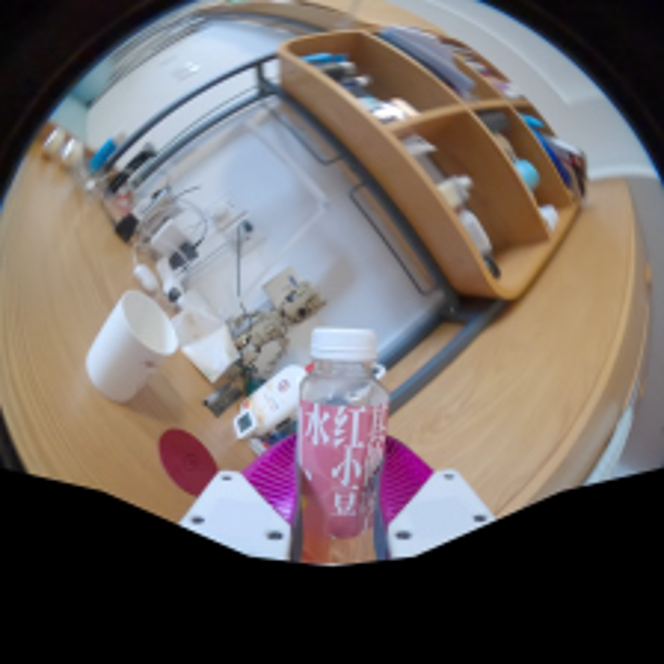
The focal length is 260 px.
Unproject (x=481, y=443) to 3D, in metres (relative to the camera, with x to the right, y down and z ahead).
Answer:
(0.197, 0.149, 0.279)

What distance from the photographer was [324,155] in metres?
0.558

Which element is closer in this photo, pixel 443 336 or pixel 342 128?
pixel 342 128

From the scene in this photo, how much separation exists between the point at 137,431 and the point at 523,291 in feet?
2.346

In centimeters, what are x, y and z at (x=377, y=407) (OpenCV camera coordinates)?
(2.0, 3.4, 11.2)

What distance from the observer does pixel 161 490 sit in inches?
6.27

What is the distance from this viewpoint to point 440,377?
46.8cm

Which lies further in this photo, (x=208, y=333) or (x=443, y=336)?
(x=443, y=336)

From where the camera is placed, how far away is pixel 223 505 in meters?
0.074

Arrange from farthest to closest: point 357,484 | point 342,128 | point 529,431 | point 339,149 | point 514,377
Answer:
point 339,149
point 342,128
point 514,377
point 529,431
point 357,484

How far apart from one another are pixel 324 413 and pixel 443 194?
44.1 cm

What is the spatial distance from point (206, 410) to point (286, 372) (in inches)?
5.93

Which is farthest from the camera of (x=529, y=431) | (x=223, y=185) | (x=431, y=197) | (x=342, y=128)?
(x=223, y=185)

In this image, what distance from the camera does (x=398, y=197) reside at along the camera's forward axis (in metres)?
0.488

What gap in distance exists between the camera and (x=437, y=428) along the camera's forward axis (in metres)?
0.365

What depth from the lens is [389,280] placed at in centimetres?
65.1

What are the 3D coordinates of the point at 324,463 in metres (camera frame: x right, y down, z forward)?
(-0.004, 0.061, 0.109)

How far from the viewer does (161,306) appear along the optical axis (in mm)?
394

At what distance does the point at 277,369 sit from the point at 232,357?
202 millimetres

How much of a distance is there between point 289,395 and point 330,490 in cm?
30.2

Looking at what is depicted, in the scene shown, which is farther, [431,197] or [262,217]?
[262,217]

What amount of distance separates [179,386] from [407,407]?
39.2 centimetres

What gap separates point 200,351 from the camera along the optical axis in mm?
388
